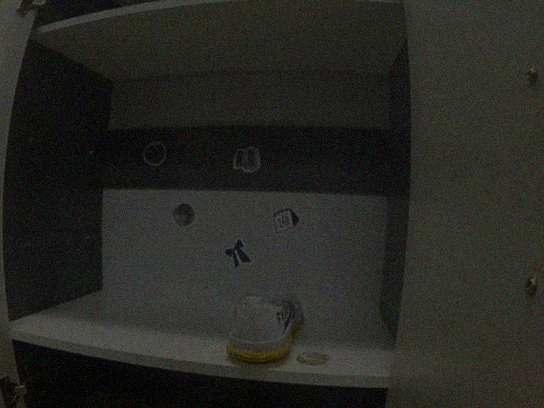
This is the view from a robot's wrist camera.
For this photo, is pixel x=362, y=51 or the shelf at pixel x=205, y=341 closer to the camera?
The shelf at pixel x=205, y=341 is nearer the lens.

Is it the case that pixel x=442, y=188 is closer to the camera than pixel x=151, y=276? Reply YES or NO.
YES

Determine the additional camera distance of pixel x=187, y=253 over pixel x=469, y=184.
Estimated 44.1 centimetres.

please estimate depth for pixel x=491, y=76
Estimated at 18.5 centimetres.

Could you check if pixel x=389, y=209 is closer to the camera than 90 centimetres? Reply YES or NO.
YES

